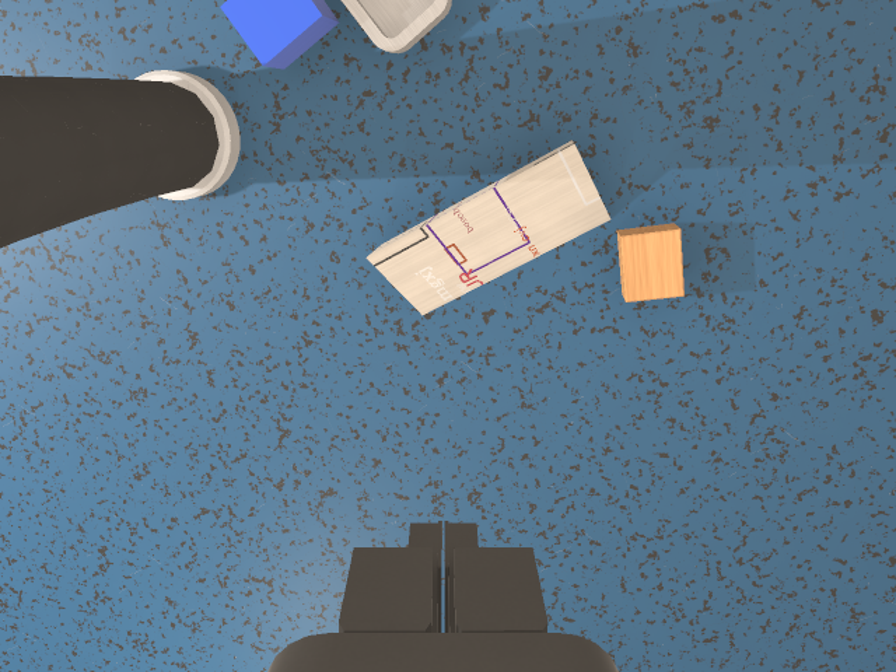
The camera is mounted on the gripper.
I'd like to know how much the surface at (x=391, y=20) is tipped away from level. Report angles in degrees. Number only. 0
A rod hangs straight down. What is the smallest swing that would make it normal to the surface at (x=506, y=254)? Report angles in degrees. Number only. 39
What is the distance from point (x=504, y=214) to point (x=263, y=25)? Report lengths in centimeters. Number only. 20
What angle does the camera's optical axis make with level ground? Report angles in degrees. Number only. 71
